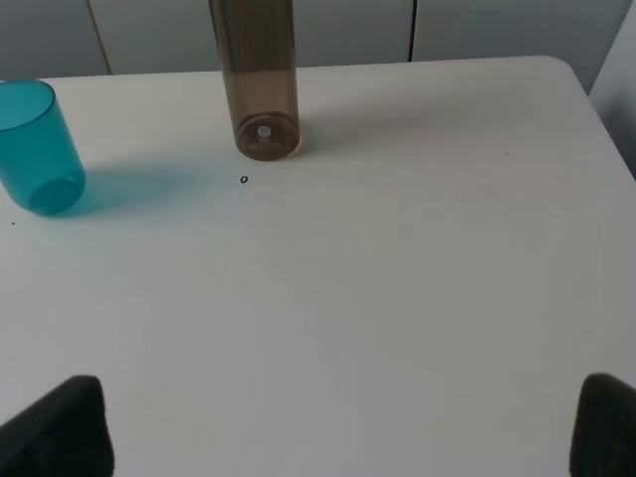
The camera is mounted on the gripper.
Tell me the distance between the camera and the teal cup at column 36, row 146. 466 millimeters
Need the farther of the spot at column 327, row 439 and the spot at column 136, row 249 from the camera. The spot at column 136, row 249
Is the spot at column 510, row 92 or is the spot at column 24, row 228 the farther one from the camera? The spot at column 510, row 92
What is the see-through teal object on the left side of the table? It is a cup.
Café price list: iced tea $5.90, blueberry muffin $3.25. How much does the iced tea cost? It costs $5.90.
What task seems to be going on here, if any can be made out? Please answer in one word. Unclear
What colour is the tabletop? The tabletop is white.
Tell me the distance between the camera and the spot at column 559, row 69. 662 millimeters
